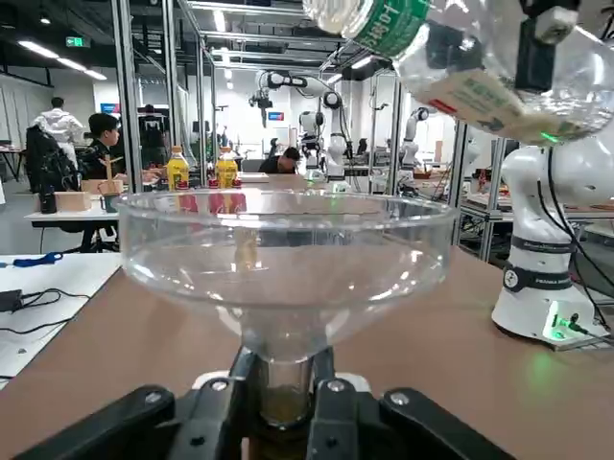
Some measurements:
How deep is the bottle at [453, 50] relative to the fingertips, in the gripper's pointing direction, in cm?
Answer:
approximately 15 cm
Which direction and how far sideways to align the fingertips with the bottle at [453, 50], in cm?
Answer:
right 12 cm
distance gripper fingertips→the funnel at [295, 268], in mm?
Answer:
approximately 72 mm
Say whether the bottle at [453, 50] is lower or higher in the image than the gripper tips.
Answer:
higher
